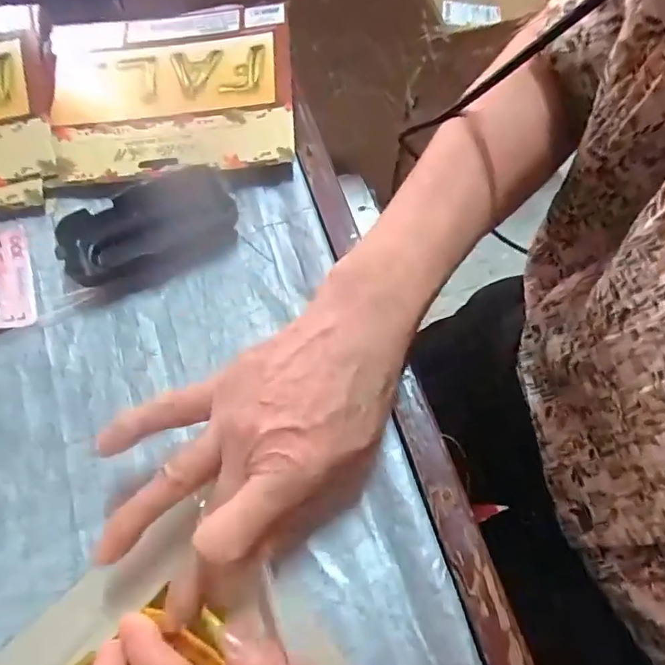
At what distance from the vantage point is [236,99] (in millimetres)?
385

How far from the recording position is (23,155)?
375 mm

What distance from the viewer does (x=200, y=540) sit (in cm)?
22.5

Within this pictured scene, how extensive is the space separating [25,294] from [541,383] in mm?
339

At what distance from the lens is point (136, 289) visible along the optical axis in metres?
0.34

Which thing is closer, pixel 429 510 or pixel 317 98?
pixel 429 510

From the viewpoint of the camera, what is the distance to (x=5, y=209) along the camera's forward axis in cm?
36.5

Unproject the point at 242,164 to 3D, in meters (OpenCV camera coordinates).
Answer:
(-0.062, -0.116, 0.364)

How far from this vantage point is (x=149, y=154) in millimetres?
375

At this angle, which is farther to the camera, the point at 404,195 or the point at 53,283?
the point at 53,283

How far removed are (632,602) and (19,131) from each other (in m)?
0.49

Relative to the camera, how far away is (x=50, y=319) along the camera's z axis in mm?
338

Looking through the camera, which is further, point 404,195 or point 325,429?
point 404,195

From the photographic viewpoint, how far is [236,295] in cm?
34.5

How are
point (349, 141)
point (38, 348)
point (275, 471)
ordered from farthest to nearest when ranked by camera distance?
point (349, 141) → point (38, 348) → point (275, 471)

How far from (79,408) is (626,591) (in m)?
0.32

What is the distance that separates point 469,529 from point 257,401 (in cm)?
12.9

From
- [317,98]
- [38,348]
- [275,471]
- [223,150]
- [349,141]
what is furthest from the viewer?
[349,141]

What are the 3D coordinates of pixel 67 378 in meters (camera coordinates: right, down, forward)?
(-0.161, 0.028, 0.324)

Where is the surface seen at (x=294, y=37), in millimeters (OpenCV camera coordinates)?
(-58, -451, 798)

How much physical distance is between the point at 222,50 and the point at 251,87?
0.05 metres

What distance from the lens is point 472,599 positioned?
10.14 inches

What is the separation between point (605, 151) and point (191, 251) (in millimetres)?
258
